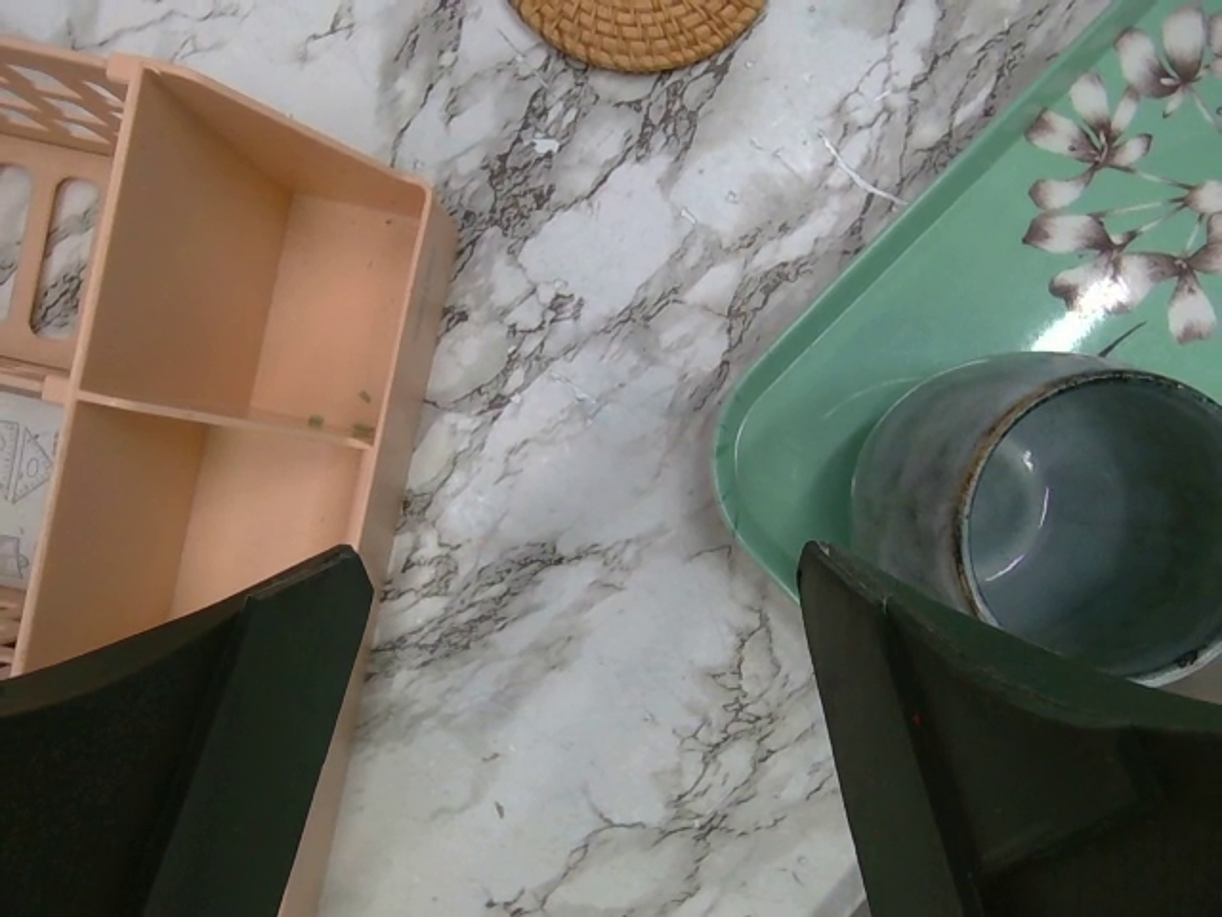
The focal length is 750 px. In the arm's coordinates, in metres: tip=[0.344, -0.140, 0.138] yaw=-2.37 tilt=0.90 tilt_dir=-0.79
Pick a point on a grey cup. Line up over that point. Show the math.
Grey cup: pixel (1037, 488)
Going straight down, the gripper lands at: (599, 530)
Gap right in the picture ≈ 0.152 m
Gap up in the picture ≈ 0.014 m
Picture right, in the arm's axes = (cos(yaw), sin(yaw)) = (cos(-2.37), sin(-2.37)) = (-0.717, -0.697)
Picture up, in the arm's axes = (-sin(yaw), cos(yaw)) = (0.697, -0.717)
Move = gap right · picture right + gap up · picture up = 0.152 · (-0.717, -0.697) + 0.014 · (0.697, -0.717) = (-0.099, -0.116) m
Goal = tip + move = (0.344, -0.140) + (-0.099, -0.116) = (0.245, -0.256) m
Length of the move = √((-0.099)² + (-0.116)²) = 0.153 m
Lined up to begin with (within 0.02 m)? 0.153 ≥ 0.02, so no
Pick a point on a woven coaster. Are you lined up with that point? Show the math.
Woven coaster: pixel (638, 37)
Going straight down, the gripper lands at: (599, 530)
Gap right in the picture ≈ 0.016 m
Gap up in the picture ≈ 0.174 m
Picture right, in the arm's axes = (cos(yaw), sin(yaw)) = (cos(-2.37), sin(-2.37)) = (-0.717, -0.697)
Picture up, in the arm's axes = (-sin(yaw), cos(yaw)) = (0.697, -0.717)
Move = gap right · picture right + gap up · picture up = 0.016 · (-0.717, -0.697) + 0.174 · (0.697, -0.717) = (0.110, -0.136) m
Goal = tip + move = (0.344, -0.140) + (0.110, -0.136) = (0.454, -0.276) m
Length of the move = √(0.110² + (-0.136)²) = 0.175 m
Lined up (within 0.02 m)? 0.175 ≥ 0.02, so no
